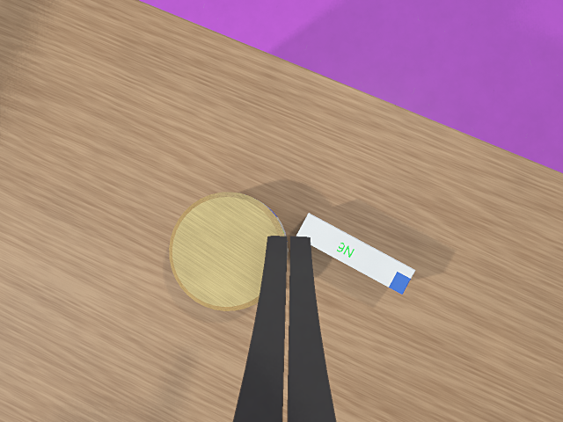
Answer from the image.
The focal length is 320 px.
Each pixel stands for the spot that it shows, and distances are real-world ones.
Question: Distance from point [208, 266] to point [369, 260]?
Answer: 11.3 cm

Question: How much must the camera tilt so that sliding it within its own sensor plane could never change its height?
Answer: 4 degrees

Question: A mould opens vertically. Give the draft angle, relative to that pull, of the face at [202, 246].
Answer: 90 degrees

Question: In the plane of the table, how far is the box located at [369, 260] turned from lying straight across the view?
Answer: 28 degrees

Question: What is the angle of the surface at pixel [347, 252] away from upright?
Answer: 90 degrees

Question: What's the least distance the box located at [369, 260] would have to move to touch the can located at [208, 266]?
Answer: 0.8 cm

